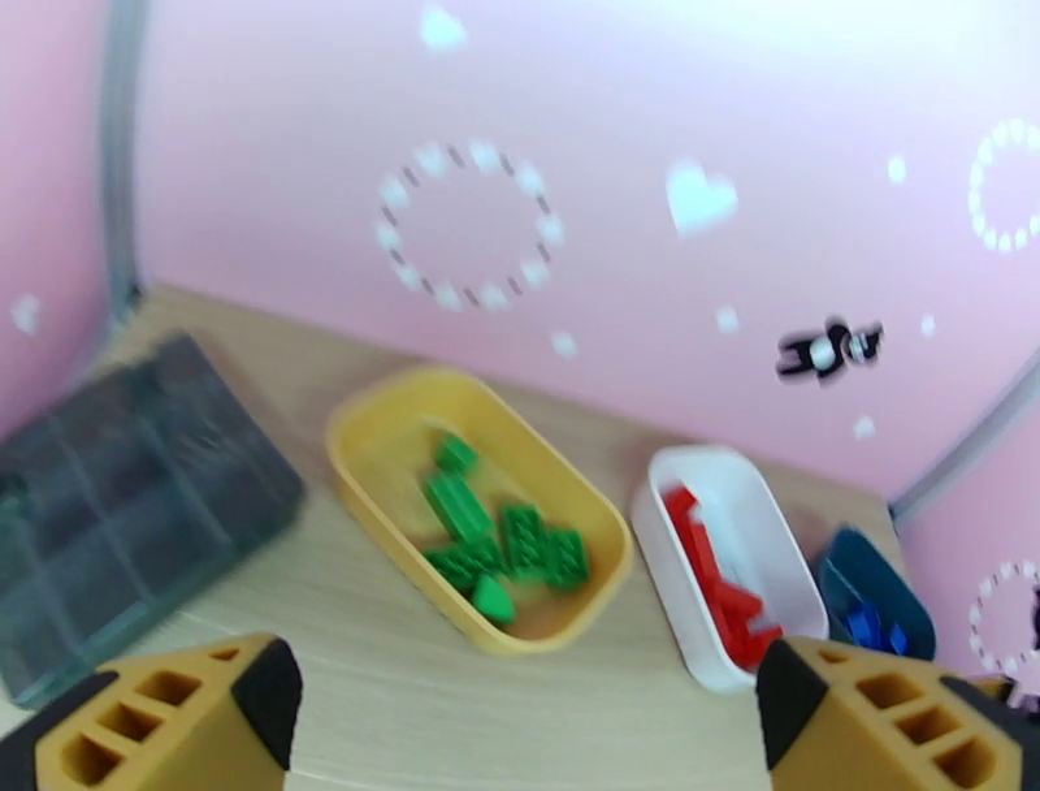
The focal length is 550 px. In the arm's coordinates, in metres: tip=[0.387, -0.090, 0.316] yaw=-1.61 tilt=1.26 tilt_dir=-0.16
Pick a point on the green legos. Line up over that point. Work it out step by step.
Green legos: at (508, 541)
Going straight down, the gripper lands at: (362, 768)
Gap right in the image: about 0.094 m
Gap up in the image: about 0.198 m
Image right, in the arm's axes = (cos(yaw), sin(yaw)) = (cos(-1.61), sin(-1.61)) = (-0.039, -0.999)
Image up, in the arm's axes = (-sin(yaw), cos(yaw)) = (0.999, -0.039)
Move = gap right * image right + gap up * image up = 0.094 * (-0.039, -0.999) + 0.198 * (0.999, -0.039) = (0.194, -0.102) m
Goal = tip + move = (0.387, -0.090) + (0.194, -0.102) = (0.581, -0.192) m
Length of the move = sqrt(0.194^2 + (-0.102)^2) = 0.219 m
Already lined up (within 0.02 m)? 0.219 >= 0.02, so no
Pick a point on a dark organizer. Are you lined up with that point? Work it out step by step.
Dark organizer: at (116, 509)
Going straight down, the gripper lands at: (362, 768)
Gap right in the image: about -0.207 m
Gap up in the image: about 0.121 m
Image right, in the arm's axes = (cos(yaw), sin(yaw)) = (cos(-1.61), sin(-1.61)) = (-0.039, -0.999)
Image up, in the arm's axes = (-sin(yaw), cos(yaw)) = (0.999, -0.039)
Move = gap right * image right + gap up * image up = -0.207 * (-0.039, -0.999) + 0.121 * (0.999, -0.039) = (0.129, 0.202) m
Goal = tip + move = (0.387, -0.090) + (0.129, 0.202) = (0.516, 0.112) m
Length of the move = sqrt(0.129^2 + 0.202^2) = 0.240 m
Lined up (within 0.02 m)? 0.240 >= 0.02, so no
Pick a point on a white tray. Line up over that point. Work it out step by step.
White tray: at (676, 625)
Going straight down, the gripper lands at: (362, 768)
Gap right in the image: about 0.258 m
Gap up in the image: about 0.143 m
Image right, in the arm's axes = (cos(yaw), sin(yaw)) = (cos(-1.61), sin(-1.61)) = (-0.039, -0.999)
Image up, in the arm's axes = (-sin(yaw), cos(yaw)) = (0.999, -0.039)
Move = gap right * image right + gap up * image up = 0.258 * (-0.039, -0.999) + 0.143 * (0.999, -0.039) = (0.133, -0.263) m
Goal = tip + move = (0.387, -0.090) + (0.133, -0.263) = (0.520, -0.353) m
Length of the move = sqrt(0.133^2 + (-0.263)^2) = 0.295 m
Already lined up (within 0.02 m)? 0.295 >= 0.02, so no
